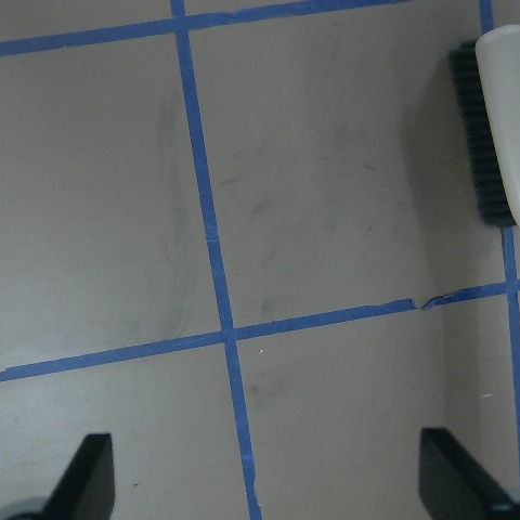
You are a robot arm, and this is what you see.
(1) Do we move right or left to line up with the handle?
Solution: Right
(2) How far ahead, along the approach direction, is the handle from the gripper fingers?
Solution: About 20.0 centimeters
